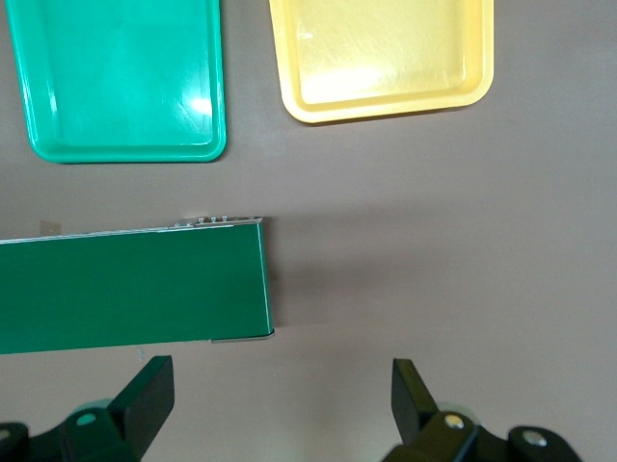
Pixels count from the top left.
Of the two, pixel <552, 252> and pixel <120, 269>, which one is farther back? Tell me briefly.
Pixel <552, 252> is more distant.
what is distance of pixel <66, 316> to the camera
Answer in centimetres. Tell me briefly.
Close to 47.5 centimetres.
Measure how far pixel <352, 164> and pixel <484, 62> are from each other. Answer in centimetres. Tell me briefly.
Roughly 20.4 centimetres in a straight line.
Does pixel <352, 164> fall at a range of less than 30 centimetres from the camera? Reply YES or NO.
NO
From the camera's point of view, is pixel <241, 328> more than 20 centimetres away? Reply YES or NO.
YES
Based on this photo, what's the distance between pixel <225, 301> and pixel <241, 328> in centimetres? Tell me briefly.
It's about 4.2 centimetres.
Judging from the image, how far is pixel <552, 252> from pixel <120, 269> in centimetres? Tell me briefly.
Roughly 59.2 centimetres.
